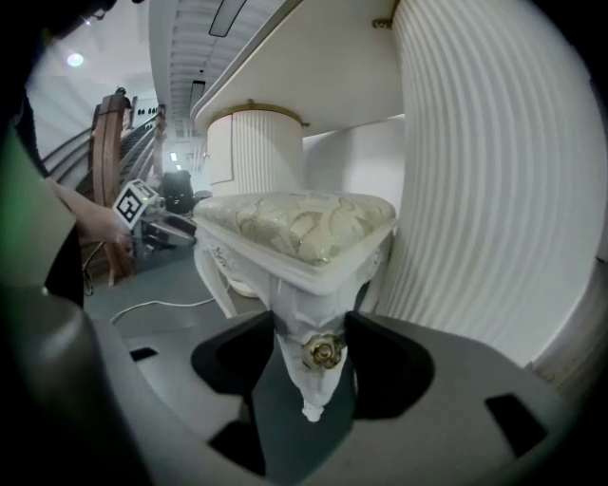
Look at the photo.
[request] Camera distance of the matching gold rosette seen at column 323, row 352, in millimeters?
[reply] 75 mm.
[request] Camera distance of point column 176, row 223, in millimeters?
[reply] 251 mm.
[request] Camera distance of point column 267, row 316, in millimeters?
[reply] 82 mm.
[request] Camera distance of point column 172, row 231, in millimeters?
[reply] 230 mm.
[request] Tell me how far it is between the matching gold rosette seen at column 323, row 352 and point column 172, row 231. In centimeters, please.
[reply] 33.5 cm.
